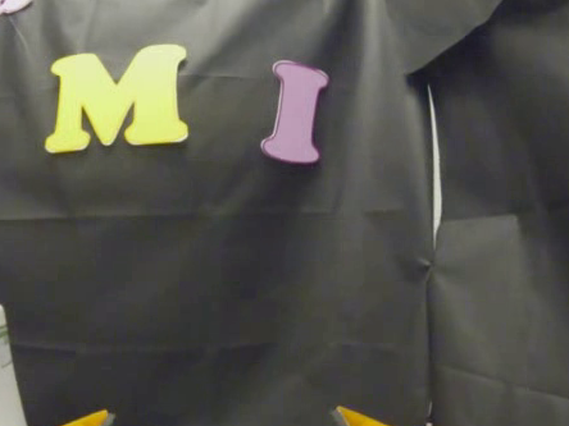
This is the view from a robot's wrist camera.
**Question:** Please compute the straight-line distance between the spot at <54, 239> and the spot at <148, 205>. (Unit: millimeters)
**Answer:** around 280 millimeters

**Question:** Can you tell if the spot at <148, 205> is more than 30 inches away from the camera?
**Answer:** yep

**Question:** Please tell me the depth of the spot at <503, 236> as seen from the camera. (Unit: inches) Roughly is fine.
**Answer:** around 29 inches

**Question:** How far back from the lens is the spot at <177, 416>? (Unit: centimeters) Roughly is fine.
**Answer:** around 101 centimeters

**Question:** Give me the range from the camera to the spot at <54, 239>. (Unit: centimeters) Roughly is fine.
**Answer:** around 97 centimeters

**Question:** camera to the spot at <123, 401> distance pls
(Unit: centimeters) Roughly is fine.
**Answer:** around 99 centimeters

